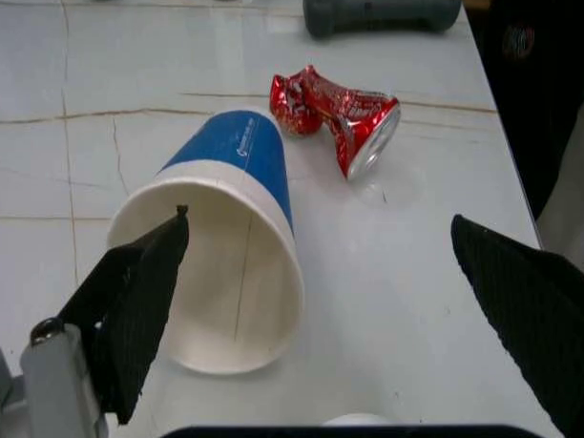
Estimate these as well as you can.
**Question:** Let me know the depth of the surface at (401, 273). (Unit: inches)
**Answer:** 8.3 inches

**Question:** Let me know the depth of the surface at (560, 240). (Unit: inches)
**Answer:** 39.1 inches

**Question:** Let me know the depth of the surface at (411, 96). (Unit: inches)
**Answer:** 13.6 inches

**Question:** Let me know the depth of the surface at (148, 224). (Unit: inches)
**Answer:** 5.6 inches

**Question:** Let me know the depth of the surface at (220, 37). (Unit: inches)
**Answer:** 17.1 inches

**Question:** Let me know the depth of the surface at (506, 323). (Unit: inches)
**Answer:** 3.6 inches

